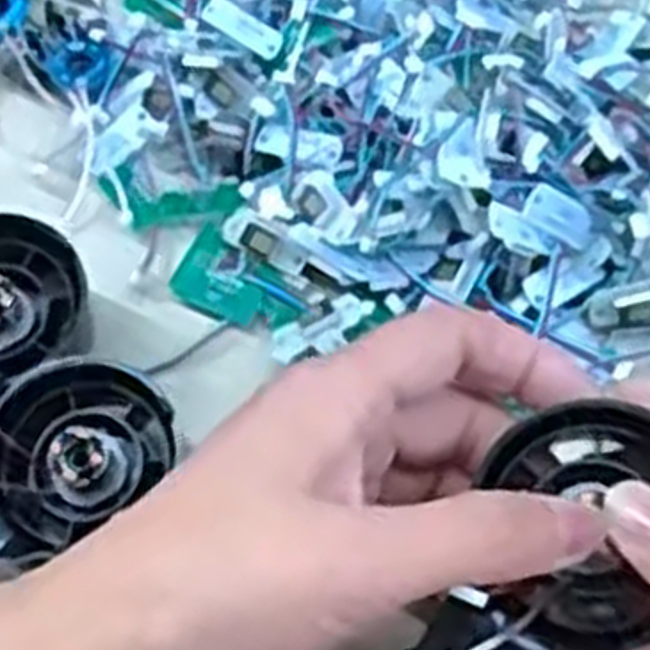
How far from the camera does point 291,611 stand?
30.8cm

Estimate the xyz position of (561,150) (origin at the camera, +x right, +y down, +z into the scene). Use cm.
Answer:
(7.6, -5.6, 46.0)

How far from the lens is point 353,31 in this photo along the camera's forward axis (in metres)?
0.497

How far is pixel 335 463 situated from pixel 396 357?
0.115 feet

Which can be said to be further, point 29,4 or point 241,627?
point 29,4

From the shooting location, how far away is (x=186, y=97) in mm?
492

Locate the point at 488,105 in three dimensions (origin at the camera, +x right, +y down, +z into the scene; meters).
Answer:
(0.052, -0.070, 0.457)

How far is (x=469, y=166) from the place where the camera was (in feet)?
1.463

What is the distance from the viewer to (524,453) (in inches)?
14.10

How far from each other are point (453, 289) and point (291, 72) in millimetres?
100

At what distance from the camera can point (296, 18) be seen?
494 millimetres

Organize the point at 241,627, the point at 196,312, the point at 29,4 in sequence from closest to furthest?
the point at 241,627, the point at 196,312, the point at 29,4

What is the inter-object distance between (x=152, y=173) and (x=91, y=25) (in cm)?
6.3

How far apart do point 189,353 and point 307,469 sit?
14.0 centimetres

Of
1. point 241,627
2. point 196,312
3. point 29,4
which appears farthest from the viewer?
point 29,4

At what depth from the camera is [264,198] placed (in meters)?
0.472

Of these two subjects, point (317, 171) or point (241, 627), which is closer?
point (241, 627)

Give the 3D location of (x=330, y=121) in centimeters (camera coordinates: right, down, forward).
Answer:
(0.1, -6.9, 48.1)

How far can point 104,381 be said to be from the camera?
16.50 inches

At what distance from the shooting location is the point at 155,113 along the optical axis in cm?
49.5

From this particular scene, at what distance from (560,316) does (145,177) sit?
0.151 m

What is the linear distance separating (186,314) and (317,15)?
118 millimetres
